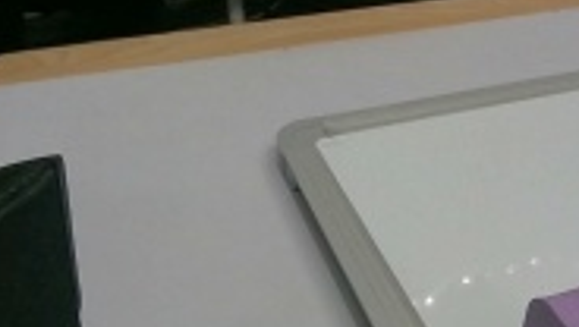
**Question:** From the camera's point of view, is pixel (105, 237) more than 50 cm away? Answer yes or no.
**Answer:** no

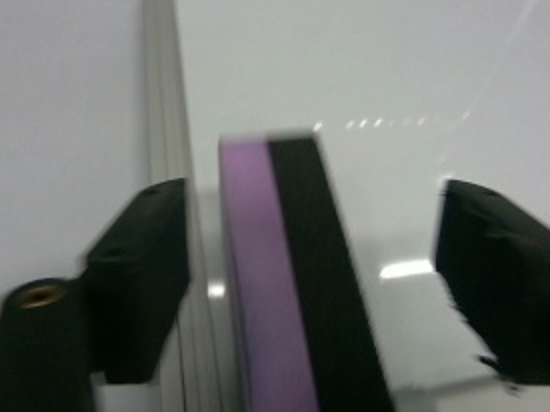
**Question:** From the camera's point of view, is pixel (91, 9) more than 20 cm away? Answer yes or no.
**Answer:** yes

